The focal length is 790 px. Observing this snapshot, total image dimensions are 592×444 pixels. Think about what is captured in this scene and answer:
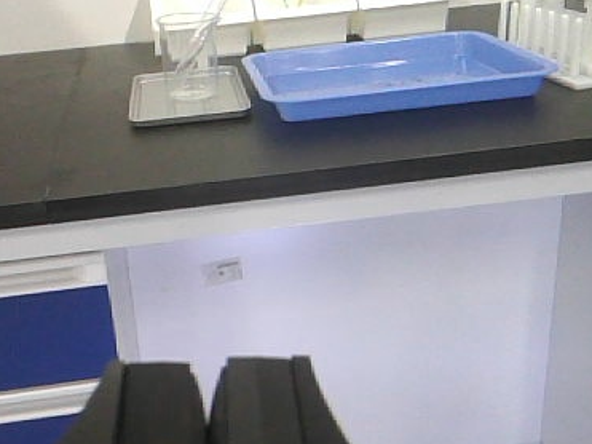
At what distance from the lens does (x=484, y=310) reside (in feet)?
4.22

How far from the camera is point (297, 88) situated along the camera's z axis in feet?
3.34

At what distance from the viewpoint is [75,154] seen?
81.3cm

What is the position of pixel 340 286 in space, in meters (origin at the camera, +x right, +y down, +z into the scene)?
(0.067, 0.100, 1.219)

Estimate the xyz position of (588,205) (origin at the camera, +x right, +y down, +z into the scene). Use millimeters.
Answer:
(409, -24, 1170)

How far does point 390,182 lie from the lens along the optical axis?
0.76 metres

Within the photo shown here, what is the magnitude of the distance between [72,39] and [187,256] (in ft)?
1.61

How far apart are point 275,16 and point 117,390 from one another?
113.4cm

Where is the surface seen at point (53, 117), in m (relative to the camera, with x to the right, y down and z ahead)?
(-0.300, -0.130, 0.943)

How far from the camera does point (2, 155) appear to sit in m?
0.82

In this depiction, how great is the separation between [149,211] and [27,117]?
1.092 ft

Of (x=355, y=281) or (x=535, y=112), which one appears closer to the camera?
(x=535, y=112)

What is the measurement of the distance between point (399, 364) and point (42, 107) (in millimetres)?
695

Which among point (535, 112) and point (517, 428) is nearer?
point (535, 112)

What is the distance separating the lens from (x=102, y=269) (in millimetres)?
750

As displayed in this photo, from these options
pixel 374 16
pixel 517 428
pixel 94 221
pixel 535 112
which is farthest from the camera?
pixel 517 428

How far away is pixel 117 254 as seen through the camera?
845 mm

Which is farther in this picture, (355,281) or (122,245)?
(355,281)

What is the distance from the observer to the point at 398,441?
53.26 inches

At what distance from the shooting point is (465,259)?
48.96 inches

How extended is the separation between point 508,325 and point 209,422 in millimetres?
1260

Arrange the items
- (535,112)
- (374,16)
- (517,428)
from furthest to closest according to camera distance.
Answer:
(517,428), (374,16), (535,112)

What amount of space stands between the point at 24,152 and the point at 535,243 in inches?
31.30
